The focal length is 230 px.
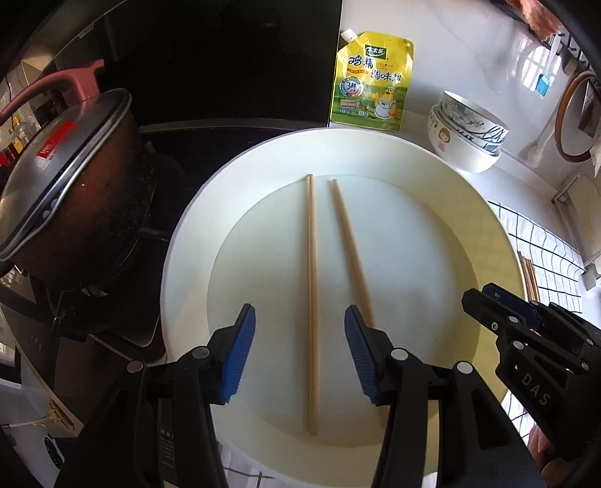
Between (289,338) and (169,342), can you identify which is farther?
(289,338)

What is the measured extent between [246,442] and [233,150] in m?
0.331

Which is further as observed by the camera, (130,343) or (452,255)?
(452,255)

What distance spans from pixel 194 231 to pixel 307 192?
4.69 inches

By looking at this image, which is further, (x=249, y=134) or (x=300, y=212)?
(x=249, y=134)

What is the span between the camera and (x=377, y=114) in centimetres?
31.4

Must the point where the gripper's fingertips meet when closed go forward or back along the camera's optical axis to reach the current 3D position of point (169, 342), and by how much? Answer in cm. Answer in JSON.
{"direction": "back", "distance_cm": 2.6}

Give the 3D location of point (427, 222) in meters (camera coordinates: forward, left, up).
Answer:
(0.218, -0.137, 0.032)

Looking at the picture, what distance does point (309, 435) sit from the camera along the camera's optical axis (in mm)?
126

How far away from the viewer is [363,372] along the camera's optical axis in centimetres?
8.1

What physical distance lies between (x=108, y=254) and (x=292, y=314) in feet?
0.513

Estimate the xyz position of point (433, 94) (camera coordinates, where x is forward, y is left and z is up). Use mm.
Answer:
(276, -230, 272)

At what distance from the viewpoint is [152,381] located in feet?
0.200

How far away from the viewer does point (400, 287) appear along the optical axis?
18.5cm

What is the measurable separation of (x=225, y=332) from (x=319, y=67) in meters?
0.318

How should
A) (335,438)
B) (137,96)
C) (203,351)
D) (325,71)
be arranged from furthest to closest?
(137,96) > (325,71) > (335,438) > (203,351)

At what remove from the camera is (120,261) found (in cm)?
15.3

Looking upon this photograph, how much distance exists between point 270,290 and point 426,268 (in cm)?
14.4

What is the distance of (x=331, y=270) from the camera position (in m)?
0.188

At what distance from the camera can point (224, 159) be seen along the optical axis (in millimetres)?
288

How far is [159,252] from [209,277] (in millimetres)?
60

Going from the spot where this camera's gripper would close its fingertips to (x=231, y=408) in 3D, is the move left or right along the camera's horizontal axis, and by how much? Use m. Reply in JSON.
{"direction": "left", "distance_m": 0.044}

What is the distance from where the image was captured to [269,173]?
0.671 feet

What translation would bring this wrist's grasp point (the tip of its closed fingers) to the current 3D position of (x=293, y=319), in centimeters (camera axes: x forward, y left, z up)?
(3.8, 0.5, -1.7)

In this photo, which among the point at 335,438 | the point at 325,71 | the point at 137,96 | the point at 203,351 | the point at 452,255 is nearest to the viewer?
the point at 203,351

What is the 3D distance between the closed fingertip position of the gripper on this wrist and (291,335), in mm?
44

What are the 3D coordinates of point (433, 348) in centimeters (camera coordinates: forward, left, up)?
(15.9, -11.3, -8.3)
